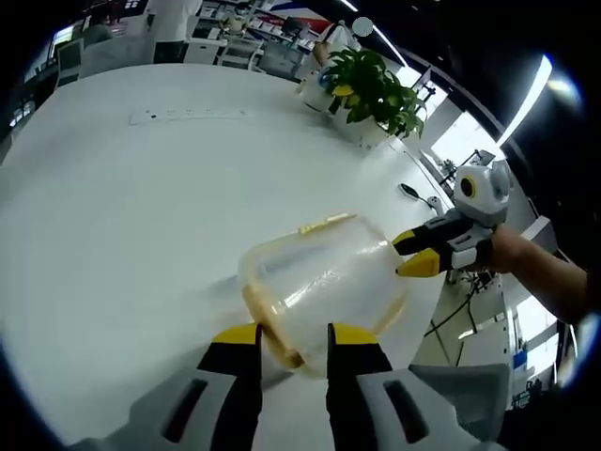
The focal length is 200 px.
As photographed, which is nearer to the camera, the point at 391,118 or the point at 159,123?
the point at 159,123

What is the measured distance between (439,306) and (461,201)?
8.290 feet

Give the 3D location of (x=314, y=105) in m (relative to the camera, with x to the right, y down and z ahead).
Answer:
(0.063, -0.507, 0.679)

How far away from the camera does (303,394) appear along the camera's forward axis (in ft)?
0.49

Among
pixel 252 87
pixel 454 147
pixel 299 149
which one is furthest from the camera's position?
pixel 454 147

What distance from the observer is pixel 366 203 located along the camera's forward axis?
0.42m

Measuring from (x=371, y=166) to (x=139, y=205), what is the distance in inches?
23.93

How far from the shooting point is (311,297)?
0.14 meters

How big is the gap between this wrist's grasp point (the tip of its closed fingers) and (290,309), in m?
0.003

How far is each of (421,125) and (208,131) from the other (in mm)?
646

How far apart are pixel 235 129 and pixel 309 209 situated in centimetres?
22.8

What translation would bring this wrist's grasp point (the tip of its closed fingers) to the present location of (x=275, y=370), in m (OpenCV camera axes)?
(-0.019, 0.081, 0.031)

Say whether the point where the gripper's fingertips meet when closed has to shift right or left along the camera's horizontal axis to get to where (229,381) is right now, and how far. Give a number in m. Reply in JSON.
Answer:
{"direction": "left", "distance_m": 0.022}

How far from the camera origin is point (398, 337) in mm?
248

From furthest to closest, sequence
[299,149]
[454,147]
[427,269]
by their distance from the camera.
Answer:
1. [454,147]
2. [299,149]
3. [427,269]

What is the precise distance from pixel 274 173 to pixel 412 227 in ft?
1.31

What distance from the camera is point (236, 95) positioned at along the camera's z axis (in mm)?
459

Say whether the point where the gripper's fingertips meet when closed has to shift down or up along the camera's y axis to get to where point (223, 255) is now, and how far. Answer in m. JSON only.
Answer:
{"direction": "up", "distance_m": 0.027}

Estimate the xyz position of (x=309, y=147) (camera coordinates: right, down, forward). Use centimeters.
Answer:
(2.6, -20.3, 44.3)

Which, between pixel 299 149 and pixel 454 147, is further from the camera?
pixel 454 147

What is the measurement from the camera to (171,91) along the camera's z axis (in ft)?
1.11

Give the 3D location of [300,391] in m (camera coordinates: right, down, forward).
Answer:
(0.002, 0.157, 0.151)

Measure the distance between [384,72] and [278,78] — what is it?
25.94 inches

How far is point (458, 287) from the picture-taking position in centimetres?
250.8

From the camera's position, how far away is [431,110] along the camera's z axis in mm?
3724

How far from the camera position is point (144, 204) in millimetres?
179
